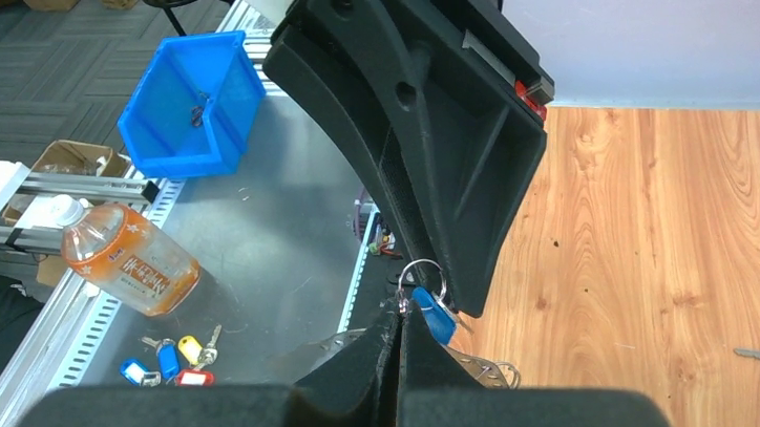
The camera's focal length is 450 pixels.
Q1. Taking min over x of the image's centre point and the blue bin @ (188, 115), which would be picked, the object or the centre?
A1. the object

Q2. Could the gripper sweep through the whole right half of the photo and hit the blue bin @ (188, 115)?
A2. no

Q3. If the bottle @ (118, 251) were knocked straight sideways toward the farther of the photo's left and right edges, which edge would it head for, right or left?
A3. right

